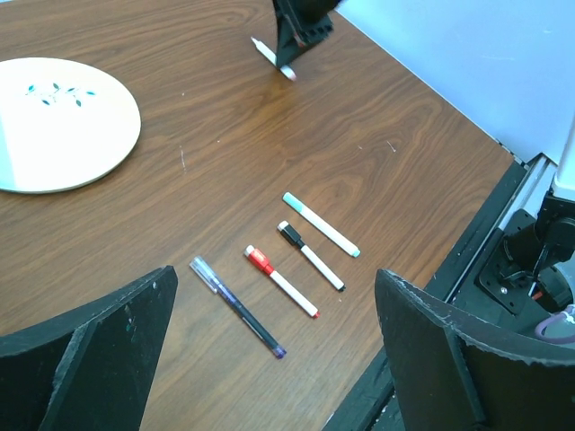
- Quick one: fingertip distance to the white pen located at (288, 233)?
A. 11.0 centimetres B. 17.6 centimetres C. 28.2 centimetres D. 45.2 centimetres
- C.
